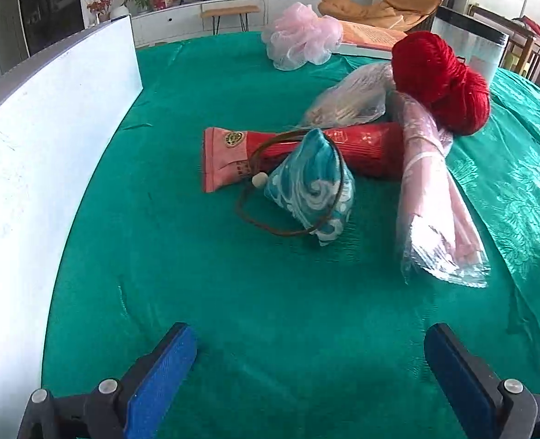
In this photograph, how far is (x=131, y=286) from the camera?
13.3 centimetres

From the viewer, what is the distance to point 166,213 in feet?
0.536

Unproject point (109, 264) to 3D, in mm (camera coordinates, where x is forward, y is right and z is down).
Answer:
(142, -92, 23)

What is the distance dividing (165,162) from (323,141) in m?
0.122

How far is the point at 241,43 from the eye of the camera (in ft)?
1.292

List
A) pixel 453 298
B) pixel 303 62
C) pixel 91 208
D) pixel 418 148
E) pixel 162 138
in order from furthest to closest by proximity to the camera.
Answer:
1. pixel 303 62
2. pixel 162 138
3. pixel 91 208
4. pixel 418 148
5. pixel 453 298

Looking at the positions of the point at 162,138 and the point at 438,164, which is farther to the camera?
the point at 162,138

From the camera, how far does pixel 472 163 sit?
7.70 inches

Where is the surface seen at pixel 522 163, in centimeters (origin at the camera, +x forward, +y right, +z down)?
(20.3, 25.5, -6.6)

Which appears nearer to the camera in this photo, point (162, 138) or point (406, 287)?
point (406, 287)

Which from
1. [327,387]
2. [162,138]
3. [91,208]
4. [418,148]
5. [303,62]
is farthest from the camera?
[303,62]

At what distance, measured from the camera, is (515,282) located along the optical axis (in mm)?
122

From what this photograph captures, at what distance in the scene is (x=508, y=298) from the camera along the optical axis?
0.382 feet

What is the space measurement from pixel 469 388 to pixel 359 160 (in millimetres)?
139

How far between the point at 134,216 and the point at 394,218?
158 mm

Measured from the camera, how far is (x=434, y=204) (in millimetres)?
120

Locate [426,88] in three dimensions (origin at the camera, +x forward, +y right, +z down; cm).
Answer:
(18.1, 11.7, -10.7)

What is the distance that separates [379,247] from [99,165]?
218 mm

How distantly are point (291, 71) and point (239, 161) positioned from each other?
200 millimetres

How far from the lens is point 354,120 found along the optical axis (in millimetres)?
197

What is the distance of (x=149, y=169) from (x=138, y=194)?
2.5 cm

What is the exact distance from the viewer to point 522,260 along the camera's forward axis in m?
0.131

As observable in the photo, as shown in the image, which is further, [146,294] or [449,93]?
[449,93]
